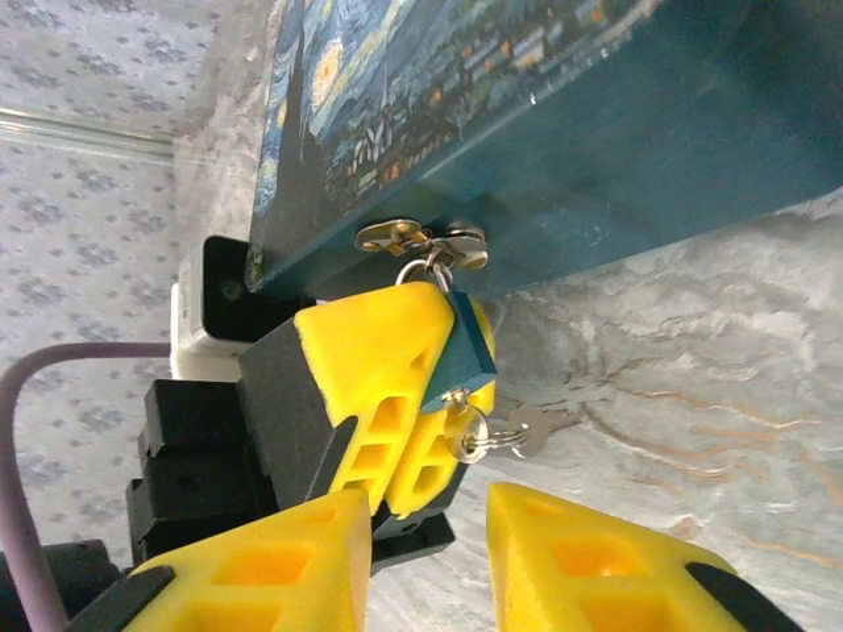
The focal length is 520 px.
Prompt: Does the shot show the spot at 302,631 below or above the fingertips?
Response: below

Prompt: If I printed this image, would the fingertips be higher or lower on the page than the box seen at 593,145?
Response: lower

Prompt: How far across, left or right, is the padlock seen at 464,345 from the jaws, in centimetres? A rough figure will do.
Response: right 1 cm

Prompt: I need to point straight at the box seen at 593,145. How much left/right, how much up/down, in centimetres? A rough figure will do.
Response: right 3 cm, then up 6 cm

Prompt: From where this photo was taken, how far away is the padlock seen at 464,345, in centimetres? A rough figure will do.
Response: 13 cm

